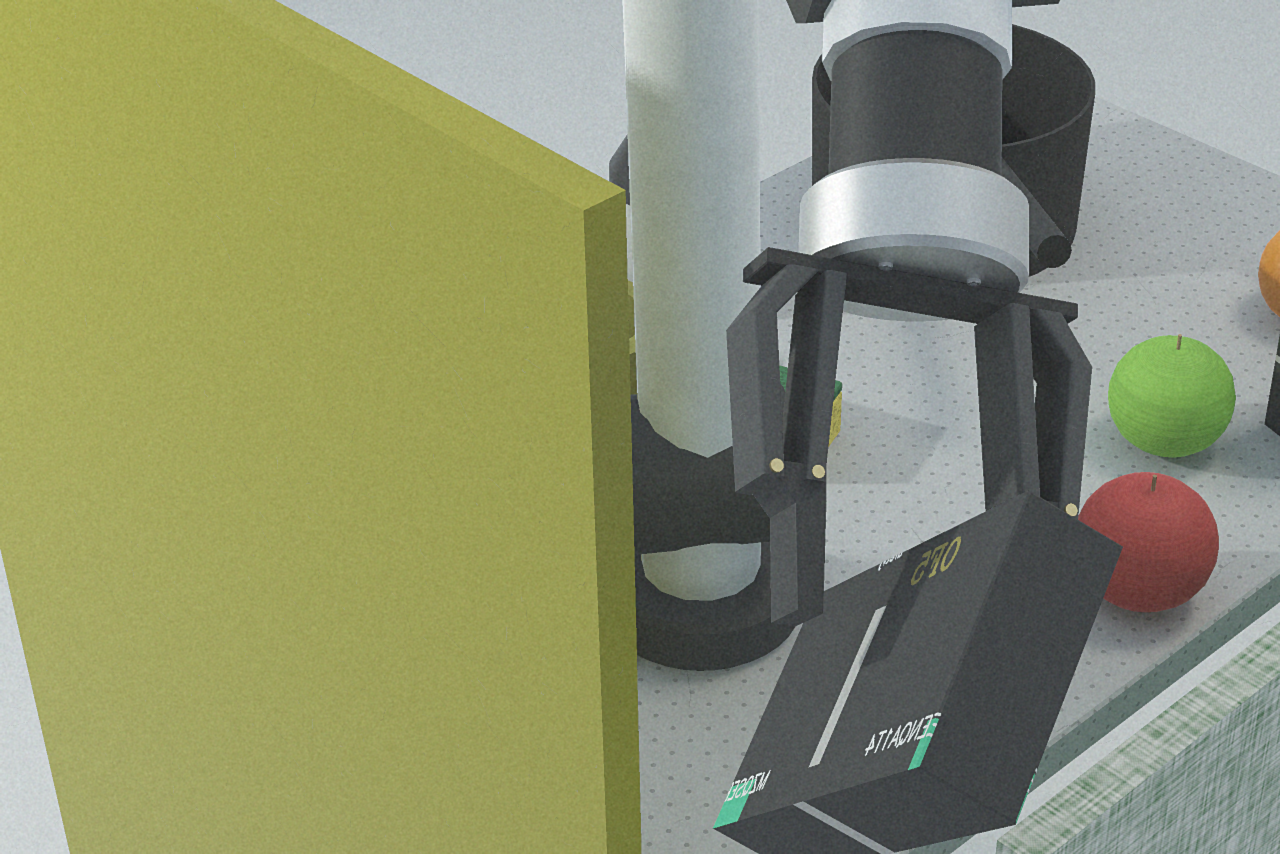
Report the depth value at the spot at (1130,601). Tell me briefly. The camera is separated from the spot at (1130,601) by 1.36 metres.
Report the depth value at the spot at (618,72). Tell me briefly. The camera is separated from the spot at (618,72) by 3.47 metres.
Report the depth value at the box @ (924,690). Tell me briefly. The camera is separated from the box @ (924,690) by 0.73 metres.
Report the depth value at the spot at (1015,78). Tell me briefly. The camera is separated from the spot at (1015,78) by 1.76 metres.
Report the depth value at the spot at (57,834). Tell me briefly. The camera is separated from the spot at (57,834) by 2.25 metres.
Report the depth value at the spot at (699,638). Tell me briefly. The camera is separated from the spot at (699,638) by 1.33 metres.
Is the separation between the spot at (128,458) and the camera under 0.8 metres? No.
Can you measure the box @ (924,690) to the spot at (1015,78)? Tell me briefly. Measured in 3D, the distance from the box @ (924,690) to the spot at (1015,78) is 1.11 metres.
